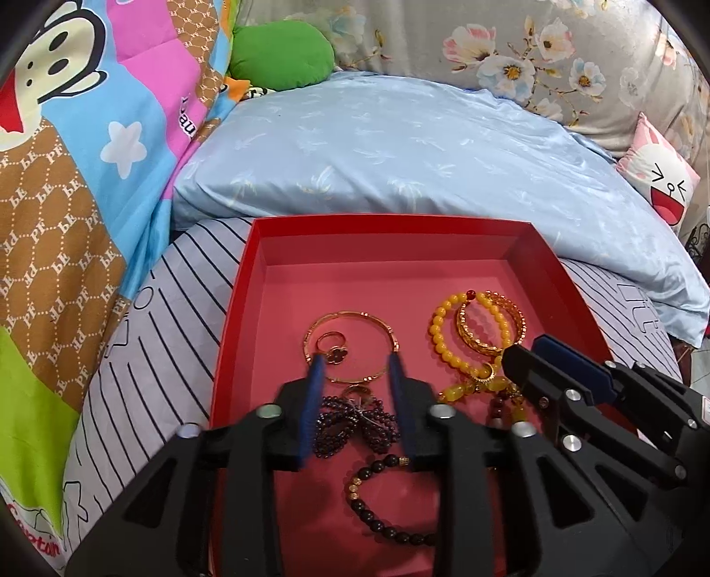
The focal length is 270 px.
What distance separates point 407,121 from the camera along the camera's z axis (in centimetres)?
40.4

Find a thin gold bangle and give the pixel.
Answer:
(382, 329)

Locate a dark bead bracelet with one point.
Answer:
(377, 511)

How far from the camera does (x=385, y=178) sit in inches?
10.04

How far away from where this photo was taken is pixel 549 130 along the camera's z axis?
0.604 m

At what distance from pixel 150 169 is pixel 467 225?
32.6cm

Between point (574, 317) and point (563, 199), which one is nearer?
point (574, 317)

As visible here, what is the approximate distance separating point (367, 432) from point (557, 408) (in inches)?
3.96

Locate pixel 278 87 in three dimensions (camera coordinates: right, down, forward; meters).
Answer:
(-0.213, -0.557, 0.583)

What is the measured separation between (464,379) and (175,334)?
21.3cm

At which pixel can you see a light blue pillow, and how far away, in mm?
(400, 147), 318 mm

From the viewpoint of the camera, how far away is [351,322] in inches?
7.55

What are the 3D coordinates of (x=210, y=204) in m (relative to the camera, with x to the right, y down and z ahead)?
(-0.160, -0.093, 0.262)

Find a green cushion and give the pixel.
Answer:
[284,53]

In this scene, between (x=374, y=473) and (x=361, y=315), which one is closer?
(x=374, y=473)

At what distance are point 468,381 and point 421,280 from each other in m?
0.090

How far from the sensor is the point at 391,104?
0.484 m

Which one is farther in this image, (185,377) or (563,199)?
(563,199)

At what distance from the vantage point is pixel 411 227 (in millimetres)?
206

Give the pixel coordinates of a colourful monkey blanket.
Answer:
(67, 200)

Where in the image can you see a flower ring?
(333,351)

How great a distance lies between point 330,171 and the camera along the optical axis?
10.13 inches

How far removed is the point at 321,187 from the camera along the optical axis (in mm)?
248
